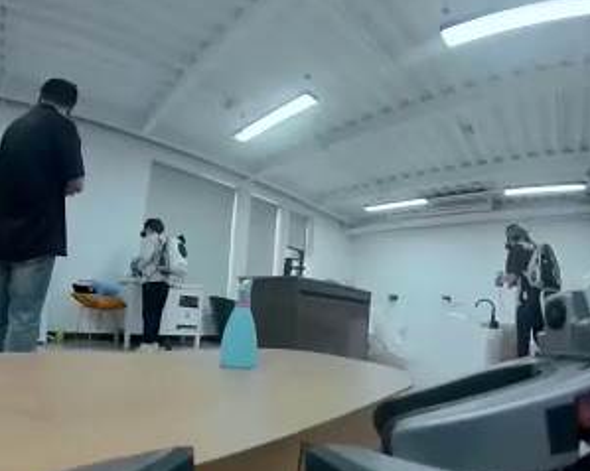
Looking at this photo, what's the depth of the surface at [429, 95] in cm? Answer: 307
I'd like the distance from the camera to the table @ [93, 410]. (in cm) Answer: 23
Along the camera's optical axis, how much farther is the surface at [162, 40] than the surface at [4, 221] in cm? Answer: 150
